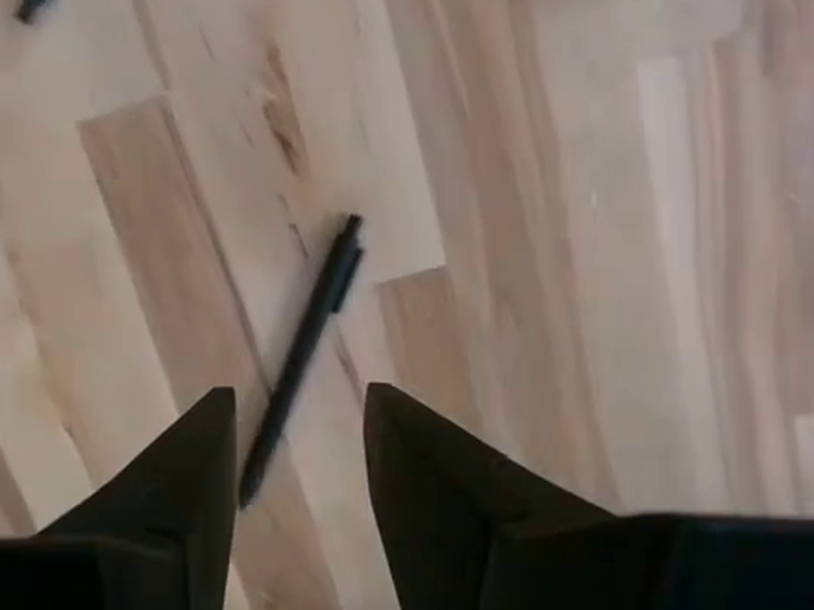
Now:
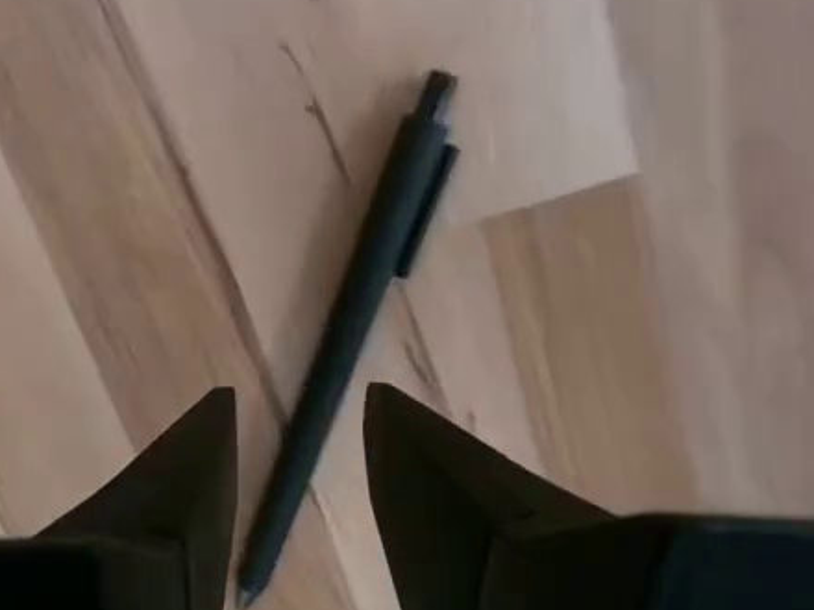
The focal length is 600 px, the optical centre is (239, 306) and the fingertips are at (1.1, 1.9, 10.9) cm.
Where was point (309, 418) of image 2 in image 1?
[285, 391]
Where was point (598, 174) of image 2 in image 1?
[429, 264]
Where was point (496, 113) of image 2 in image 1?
[382, 234]
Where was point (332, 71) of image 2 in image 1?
[304, 209]
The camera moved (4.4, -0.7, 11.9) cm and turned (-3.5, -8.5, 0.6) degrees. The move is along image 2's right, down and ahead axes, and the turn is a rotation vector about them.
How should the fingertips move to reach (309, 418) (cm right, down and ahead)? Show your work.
In image 1: (285, 391)
Lens distortion: small
Without the rotation = (285, 391) rotated by (3.5, 8.5, -0.6) degrees = (376, 354)
Disparity in x = 376 − 309 = 67 px
Pixels from centre = 376 − 239 = 137 px
Depth = (focal length × move right − pixels from centre × move ahead) ÷ disparity = (600 × 4.4 − 137 × 11.9) ÷ 67 = (2640 − 1630.3) ÷ 67 = 1009.7 ÷ 67 = 15.1 cm
Right of the camera = (x − centre x) × depth ÷ focal length = (309 − 239) × 15.1 ÷ 600 = 1.8 cm
Down from the camera = (y − centre y) × depth ÷ focal length = (418 − 306) × 15.1 ÷ 600 = 2.8 cm
From the fingertips = (right, down, depth) − fingertips = (1.8, 2.8, 15.1) − (1.1, 1.9, 10.9) = (0.7, 0.9, 4.2) cm
Would closing now pinch that exact spot? no
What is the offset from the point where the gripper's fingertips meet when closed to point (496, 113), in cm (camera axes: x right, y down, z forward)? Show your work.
In image 1: (382, 234)
Lens distortion: small
Without the rotation = (382, 234) rotated by (3.5, 8.5, -0.6) degrees = (481, 190)
Disparity in y = 190 − 113 = 77 px
Pixels from centre = 190 − 306 = -116 px
Depth = (focal length × move down − pixels from centre × move ahead) ÷ disparity = (600 × (-0.7) − (-116) × 11.9) ÷ 77 = (-420 − (-1380.4)) ÷ 77 = 960.4 ÷ 77 = 12.5 cm
Right of the camera = (x − centre x) × depth ÷ focal length = (496 − 239) × 12.5 ÷ 600 = 5.4 cm
Down from the camera = (y − centre y) × depth ÷ focal length = (113 − 306) × 12.5 ÷ 600 = -4.0 cm
From the fingertips = (right, down, depth) − fingertips = (5.4, -4.0, 12.5) − (1.1, 1.9, 10.9) = (4.3, -5.9, 1.6) cm
Would closing now pinch that exact spot? no
